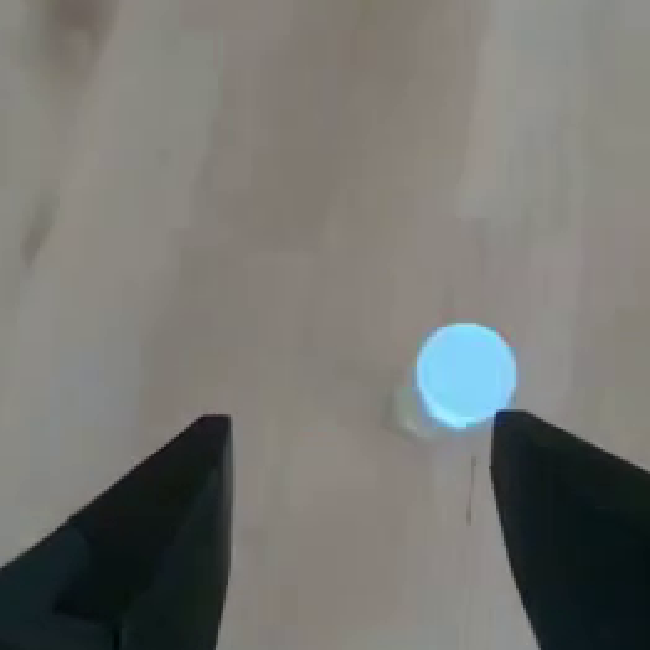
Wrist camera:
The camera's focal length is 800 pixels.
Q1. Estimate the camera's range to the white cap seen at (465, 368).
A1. Approx. 0.214 m.

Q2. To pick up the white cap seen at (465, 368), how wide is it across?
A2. Approx. 0.028 m.

